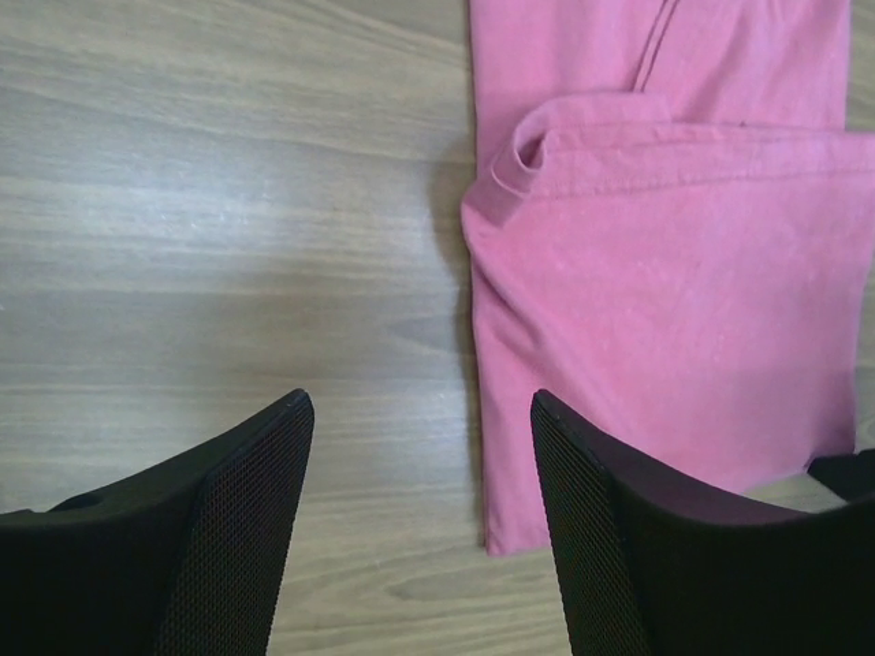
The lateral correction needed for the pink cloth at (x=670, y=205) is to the right.
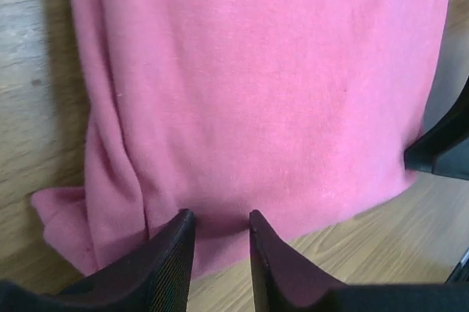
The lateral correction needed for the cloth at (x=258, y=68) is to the right.
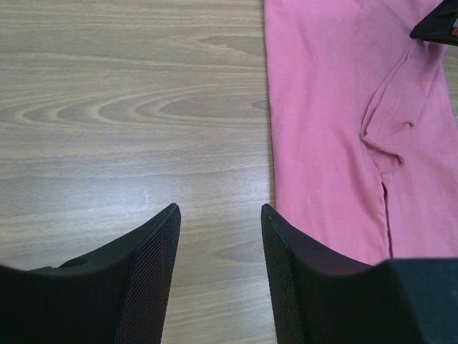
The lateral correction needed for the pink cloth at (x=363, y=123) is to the right.
